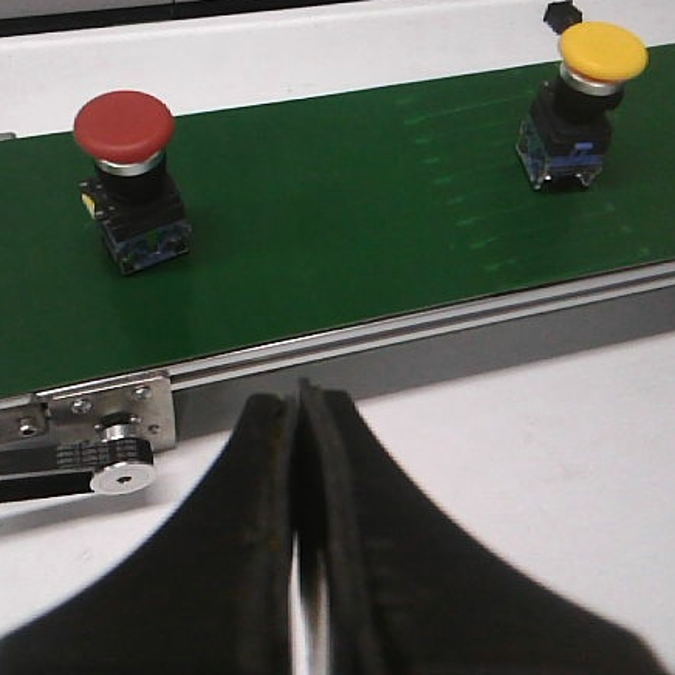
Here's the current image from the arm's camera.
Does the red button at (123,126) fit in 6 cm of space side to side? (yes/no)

Yes

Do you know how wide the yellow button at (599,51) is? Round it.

4 cm

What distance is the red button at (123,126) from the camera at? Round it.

29 cm

